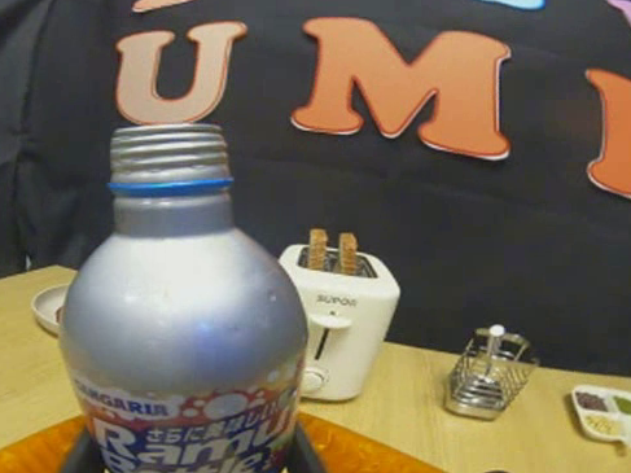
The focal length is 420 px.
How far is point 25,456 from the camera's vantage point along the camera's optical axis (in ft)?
0.277

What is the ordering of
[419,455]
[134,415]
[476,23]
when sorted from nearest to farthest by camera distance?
[134,415] → [419,455] → [476,23]

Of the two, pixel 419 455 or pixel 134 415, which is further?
pixel 419 455

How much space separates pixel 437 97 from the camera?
0.654m

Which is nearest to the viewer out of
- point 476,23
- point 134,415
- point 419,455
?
point 134,415

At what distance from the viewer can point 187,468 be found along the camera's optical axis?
0.092m

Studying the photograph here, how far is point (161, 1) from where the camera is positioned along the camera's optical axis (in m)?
0.717

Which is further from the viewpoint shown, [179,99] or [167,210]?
[179,99]

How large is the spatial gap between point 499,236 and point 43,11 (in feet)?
3.637

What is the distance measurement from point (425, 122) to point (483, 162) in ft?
0.391

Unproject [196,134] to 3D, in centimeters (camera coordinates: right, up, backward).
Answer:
(-2.6, 2.7, -9.2)

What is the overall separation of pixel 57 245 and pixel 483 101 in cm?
90.5

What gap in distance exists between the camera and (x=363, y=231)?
71.7cm

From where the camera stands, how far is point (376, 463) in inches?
4.19

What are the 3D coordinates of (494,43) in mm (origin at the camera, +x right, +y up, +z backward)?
(339, 375, -614)

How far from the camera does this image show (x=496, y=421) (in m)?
0.441

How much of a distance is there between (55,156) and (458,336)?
3.006 ft

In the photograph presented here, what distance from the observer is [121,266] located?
8.7 cm

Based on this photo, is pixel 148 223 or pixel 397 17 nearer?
pixel 148 223

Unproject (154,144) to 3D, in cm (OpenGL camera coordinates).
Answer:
(-3.4, 2.4, -8.7)

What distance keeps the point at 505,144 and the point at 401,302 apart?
14.01 inches

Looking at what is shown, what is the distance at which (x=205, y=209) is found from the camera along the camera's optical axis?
0.093m

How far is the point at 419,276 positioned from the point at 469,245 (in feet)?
0.349
